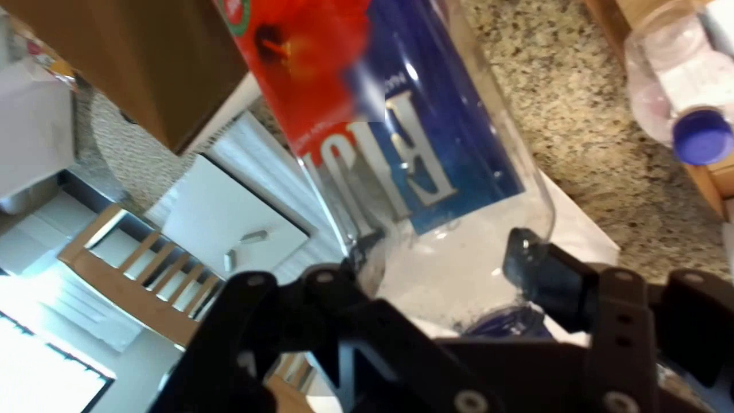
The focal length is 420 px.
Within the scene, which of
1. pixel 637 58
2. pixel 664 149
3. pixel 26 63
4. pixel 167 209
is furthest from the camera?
pixel 167 209

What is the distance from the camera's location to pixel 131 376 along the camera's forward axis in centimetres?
378.5

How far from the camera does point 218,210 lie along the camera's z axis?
691mm

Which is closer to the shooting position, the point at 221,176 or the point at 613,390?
the point at 613,390

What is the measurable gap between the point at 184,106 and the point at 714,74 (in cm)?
46.5

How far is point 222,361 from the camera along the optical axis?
0.284ft

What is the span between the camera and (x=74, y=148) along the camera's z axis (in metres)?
0.77

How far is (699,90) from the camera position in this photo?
1.295ft

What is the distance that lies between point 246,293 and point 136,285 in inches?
41.19

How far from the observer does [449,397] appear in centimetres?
7.1

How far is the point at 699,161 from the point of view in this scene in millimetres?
266

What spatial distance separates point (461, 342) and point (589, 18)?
0.43 m

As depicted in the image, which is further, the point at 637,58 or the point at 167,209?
the point at 167,209

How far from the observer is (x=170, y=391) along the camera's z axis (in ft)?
0.26

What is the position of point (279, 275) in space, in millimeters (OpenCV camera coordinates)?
(-166, 125, 774)

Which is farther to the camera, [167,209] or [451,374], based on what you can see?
[167,209]

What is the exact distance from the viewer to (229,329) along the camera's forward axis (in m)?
0.10

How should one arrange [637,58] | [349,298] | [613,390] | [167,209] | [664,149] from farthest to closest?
[167,209] → [664,149] → [637,58] → [349,298] → [613,390]

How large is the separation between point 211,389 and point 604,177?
560mm

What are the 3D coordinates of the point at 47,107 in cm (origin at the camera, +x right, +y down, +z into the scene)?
(-49.0, -15.2, 64.1)

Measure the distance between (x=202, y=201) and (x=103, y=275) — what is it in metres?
0.49

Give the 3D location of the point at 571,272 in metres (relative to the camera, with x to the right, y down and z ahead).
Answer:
(0.060, 0.019, 0.124)

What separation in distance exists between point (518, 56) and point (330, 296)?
434 mm
